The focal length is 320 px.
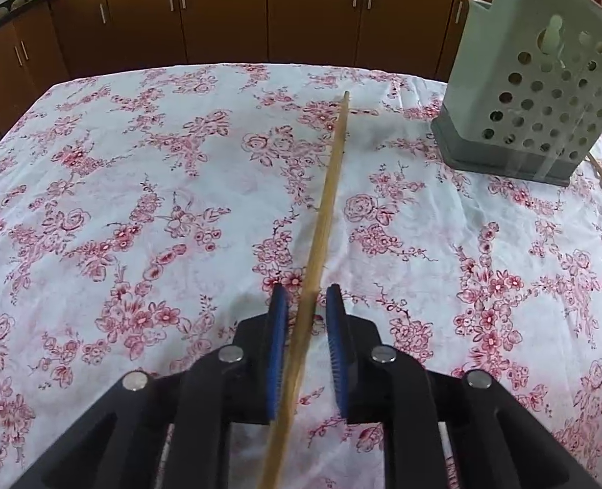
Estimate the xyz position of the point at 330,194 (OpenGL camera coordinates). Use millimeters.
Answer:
(16, 27, -167)

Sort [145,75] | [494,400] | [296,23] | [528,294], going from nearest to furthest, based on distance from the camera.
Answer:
[494,400]
[528,294]
[145,75]
[296,23]

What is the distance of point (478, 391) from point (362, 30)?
4.382 ft

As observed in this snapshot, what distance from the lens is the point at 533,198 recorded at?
0.177 meters

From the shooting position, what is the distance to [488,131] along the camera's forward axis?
16.4 centimetres

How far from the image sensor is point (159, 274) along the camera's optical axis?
13.6cm

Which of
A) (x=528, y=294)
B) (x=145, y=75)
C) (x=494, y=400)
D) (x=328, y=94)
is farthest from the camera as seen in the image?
(x=145, y=75)

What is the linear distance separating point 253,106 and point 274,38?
1.151 metres

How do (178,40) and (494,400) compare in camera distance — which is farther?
(178,40)

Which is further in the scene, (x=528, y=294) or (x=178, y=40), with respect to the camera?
(x=178, y=40)

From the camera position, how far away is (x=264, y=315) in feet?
0.332

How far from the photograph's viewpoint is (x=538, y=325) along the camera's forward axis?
4.85 inches

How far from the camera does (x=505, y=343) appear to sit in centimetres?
11.9

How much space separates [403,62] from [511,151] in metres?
1.236

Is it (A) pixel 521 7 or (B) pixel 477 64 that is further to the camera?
(B) pixel 477 64

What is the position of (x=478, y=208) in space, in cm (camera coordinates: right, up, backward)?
(10.7, 2.0, -16.7)

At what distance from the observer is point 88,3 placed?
0.856m

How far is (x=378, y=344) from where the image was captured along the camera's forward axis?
0.089m

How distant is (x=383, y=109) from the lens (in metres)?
0.220

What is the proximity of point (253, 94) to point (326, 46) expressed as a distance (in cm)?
113.3

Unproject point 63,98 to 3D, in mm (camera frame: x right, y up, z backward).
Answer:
(-259, 151, -238)

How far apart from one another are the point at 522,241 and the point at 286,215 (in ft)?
0.456

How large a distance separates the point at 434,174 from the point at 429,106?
0.286 feet
